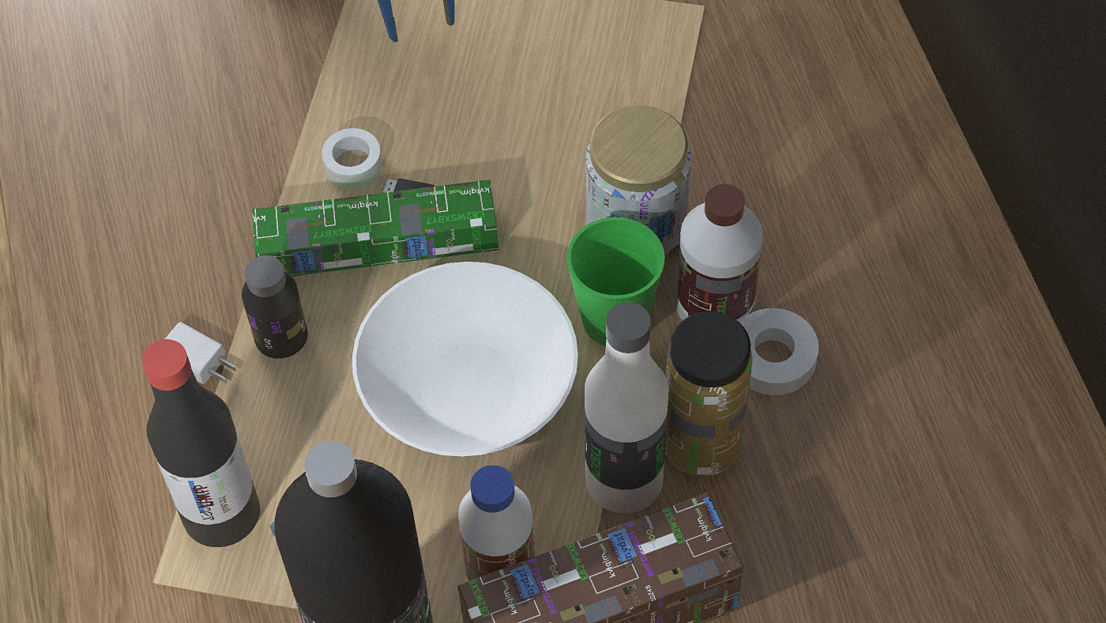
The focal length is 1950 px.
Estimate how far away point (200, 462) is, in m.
1.370
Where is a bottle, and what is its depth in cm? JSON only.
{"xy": [351, 542], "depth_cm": 119.8}
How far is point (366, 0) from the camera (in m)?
1.769
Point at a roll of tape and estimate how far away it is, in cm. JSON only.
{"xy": [351, 143], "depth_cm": 167.2}
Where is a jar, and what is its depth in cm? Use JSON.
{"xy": [707, 392], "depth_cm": 139.6}
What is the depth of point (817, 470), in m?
1.510
